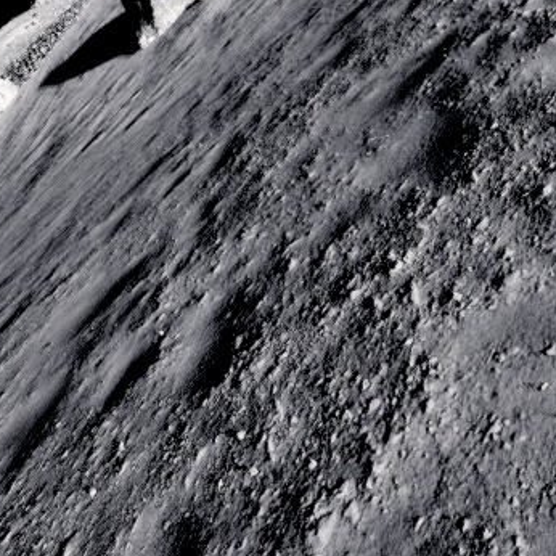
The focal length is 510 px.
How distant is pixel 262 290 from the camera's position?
12.6 feet

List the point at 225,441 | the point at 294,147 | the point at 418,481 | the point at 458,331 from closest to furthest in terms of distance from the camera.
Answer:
the point at 418,481 → the point at 458,331 → the point at 225,441 → the point at 294,147

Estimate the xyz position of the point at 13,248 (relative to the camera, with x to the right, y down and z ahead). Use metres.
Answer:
(-6.07, -0.65, 12.89)

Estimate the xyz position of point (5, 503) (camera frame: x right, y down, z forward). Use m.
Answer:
(-2.03, 1.72, 4.07)

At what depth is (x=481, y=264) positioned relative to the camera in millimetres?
2521

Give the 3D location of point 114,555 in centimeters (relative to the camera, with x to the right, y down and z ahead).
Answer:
(-86, 150, 281)

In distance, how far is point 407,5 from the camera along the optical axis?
6.85m

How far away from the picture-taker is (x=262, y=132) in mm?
6827

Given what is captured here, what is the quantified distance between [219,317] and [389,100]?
2.64 m

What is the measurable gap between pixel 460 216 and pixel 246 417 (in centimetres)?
169

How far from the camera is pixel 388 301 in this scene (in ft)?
9.19

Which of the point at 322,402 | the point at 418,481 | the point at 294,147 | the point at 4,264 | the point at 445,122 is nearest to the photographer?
the point at 418,481

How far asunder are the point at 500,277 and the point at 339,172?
2.31 metres

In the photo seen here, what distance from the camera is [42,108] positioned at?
3134cm

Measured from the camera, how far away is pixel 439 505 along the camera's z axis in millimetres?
1789

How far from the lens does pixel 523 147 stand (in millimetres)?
2990

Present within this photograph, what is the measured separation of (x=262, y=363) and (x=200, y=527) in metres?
0.99

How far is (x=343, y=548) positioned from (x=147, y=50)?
24094 mm

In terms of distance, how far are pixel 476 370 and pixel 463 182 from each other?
1.47 metres

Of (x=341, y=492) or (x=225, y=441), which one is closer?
(x=341, y=492)

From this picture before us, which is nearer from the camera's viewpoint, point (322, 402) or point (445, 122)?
point (322, 402)

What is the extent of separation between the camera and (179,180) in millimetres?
7783

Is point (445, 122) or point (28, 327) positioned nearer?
point (445, 122)
